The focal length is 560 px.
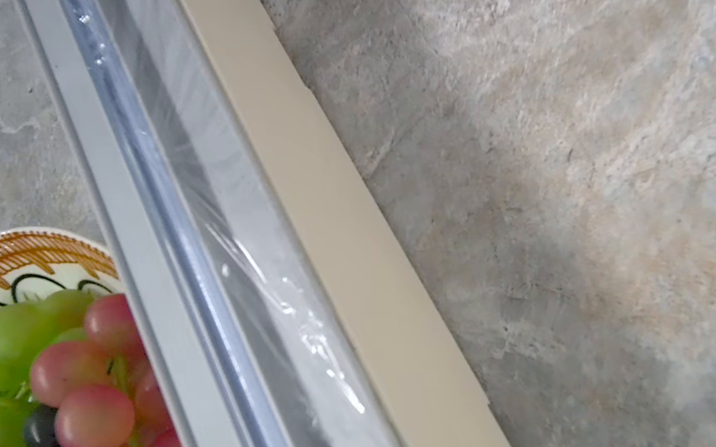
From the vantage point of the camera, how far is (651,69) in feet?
0.486

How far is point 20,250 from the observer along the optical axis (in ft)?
0.726

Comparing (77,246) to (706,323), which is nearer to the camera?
(706,323)

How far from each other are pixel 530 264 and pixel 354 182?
6.1 centimetres

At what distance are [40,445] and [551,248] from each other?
0.170 metres

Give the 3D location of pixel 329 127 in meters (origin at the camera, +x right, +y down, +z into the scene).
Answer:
(-0.008, -0.030, 0.200)

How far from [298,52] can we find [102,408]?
126 mm

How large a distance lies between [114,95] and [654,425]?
0.167m

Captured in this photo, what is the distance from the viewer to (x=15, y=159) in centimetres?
29.3

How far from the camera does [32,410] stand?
0.664ft

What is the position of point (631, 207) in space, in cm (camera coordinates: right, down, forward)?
(7.7, -0.4, 14.5)

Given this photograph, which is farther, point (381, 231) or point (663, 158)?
point (381, 231)

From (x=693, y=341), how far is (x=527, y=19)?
10.3cm

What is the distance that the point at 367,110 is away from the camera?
0.197 meters

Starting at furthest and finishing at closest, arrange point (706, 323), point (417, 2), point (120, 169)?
1. point (417, 2)
2. point (120, 169)
3. point (706, 323)

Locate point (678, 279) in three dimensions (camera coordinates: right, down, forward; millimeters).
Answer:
(86, 14, 135)

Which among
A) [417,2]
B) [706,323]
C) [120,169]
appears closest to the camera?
[706,323]

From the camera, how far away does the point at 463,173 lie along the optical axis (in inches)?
6.86

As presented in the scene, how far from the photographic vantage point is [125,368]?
18.0 cm

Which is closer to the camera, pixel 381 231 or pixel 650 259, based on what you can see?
pixel 650 259

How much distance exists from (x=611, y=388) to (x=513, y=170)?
66mm

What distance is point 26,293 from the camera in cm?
23.2

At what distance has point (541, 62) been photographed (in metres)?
0.166
